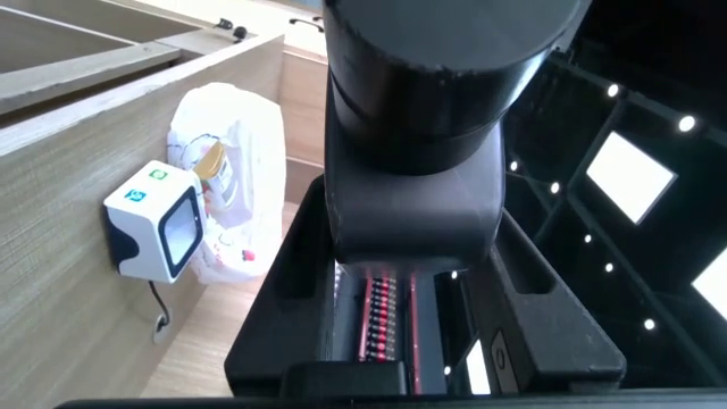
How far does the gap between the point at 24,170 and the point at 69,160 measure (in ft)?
0.146

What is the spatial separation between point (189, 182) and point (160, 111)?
0.295ft

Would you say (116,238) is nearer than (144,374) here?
Yes

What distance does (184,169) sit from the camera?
47.4 centimetres

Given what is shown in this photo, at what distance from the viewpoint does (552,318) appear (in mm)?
76

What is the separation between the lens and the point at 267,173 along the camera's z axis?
0.652m

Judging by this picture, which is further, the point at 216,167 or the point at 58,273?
the point at 216,167

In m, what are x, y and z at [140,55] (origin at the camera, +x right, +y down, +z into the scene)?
(-0.339, -0.226, 0.563)

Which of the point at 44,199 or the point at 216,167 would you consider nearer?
the point at 44,199

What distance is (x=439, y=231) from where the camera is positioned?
0.080m

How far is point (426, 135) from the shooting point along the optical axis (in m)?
0.063

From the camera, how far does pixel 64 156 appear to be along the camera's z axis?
0.308 meters

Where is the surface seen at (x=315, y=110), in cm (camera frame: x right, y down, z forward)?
(-13.0, -25.4, 102.4)

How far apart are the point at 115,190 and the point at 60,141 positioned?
0.336 feet

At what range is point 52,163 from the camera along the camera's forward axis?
29.9cm

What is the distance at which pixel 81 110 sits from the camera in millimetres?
328

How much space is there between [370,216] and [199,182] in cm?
45.3

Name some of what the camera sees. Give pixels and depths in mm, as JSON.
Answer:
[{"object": "pale drink bottle", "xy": [216, 170], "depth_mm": 521}, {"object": "white plastic shopping bag", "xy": [245, 114], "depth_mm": 506}]
